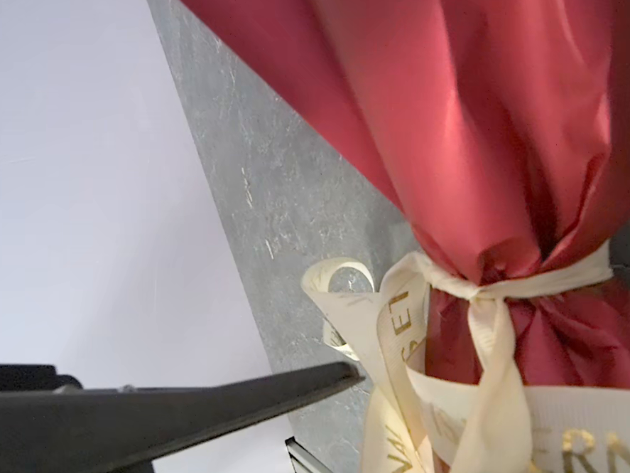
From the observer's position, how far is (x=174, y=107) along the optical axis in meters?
0.66

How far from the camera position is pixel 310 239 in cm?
35.4

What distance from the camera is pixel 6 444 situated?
102 millimetres

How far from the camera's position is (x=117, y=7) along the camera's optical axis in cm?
65.7

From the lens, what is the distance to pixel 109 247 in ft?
2.07

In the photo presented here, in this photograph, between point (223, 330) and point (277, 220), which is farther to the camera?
point (223, 330)

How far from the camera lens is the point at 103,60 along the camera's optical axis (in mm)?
648

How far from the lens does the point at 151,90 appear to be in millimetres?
658

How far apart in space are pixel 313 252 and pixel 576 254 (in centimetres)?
26.7

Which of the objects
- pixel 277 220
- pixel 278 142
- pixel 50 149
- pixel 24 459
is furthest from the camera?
pixel 50 149

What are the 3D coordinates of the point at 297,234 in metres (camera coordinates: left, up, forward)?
(0.009, 0.000, 0.379)

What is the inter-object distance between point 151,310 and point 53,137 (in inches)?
8.16

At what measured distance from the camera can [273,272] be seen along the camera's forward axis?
0.47 metres

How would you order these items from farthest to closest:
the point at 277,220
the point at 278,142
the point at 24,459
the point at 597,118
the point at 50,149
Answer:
the point at 50,149 → the point at 277,220 → the point at 278,142 → the point at 24,459 → the point at 597,118

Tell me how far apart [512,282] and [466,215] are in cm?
2.1

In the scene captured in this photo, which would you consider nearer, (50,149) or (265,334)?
(265,334)

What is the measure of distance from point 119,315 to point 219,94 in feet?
0.99

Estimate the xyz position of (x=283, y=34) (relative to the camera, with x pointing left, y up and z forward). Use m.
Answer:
(0.005, 0.039, 0.110)

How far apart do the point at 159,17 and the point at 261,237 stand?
265 millimetres

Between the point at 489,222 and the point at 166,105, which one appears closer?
the point at 489,222

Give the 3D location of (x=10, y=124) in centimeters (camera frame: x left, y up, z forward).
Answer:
(31.8, 10.8, 61.8)

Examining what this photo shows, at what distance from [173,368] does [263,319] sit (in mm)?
157

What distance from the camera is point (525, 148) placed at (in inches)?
3.50
